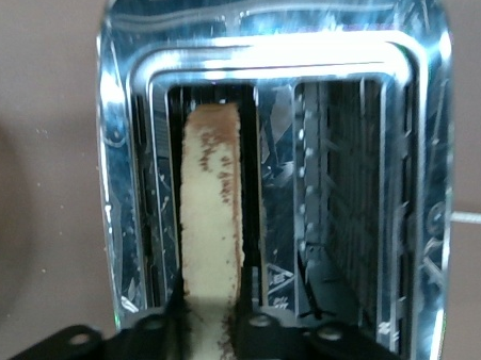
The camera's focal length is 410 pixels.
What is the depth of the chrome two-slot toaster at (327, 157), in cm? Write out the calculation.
Actual span: about 15.0 cm
Opposite edges: (100, 157), (451, 157)
Apparent span = 451 - 100 = 351 px
Depth = focal length * actual span / apparent span = 410 * 15.0 / 351 = 17.5 cm
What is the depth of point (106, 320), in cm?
37.9
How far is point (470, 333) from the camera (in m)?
0.383
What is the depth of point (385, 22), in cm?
16.3
